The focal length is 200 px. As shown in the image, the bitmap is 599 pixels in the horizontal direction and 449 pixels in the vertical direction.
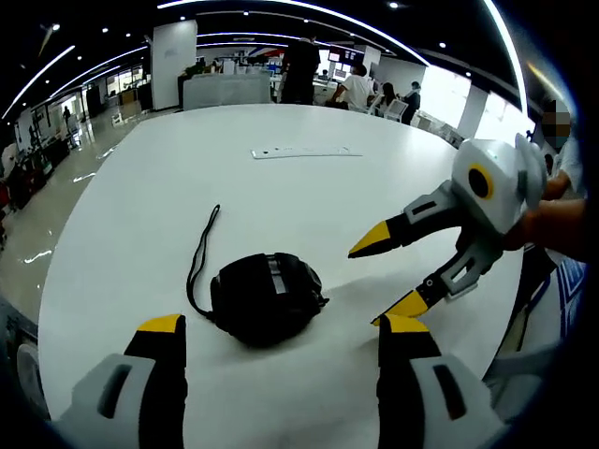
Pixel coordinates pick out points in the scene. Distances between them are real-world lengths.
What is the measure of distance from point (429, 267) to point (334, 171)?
0.264 m

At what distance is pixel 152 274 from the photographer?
0.187 meters

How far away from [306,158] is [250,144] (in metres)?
0.143

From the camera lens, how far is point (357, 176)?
1.305 feet

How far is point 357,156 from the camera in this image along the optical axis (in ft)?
1.563

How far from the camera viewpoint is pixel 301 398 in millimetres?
127

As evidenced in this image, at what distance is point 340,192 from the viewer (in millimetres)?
345

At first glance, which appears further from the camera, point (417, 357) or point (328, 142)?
point (328, 142)

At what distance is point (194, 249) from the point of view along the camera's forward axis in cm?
22.2

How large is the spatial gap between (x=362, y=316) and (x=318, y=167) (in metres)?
0.305

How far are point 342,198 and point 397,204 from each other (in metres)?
0.122

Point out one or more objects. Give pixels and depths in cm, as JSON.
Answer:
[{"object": "tape measure", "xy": [267, 295], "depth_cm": 12.9}]

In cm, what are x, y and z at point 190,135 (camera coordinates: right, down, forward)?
(-29.6, -27.4, 47.2)

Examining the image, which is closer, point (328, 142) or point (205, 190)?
point (205, 190)

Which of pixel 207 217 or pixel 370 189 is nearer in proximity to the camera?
pixel 207 217

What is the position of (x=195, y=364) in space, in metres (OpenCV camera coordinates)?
(-0.089, 0.123, 0.135)

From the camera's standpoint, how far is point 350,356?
159 millimetres

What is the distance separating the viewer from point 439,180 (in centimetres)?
50.7
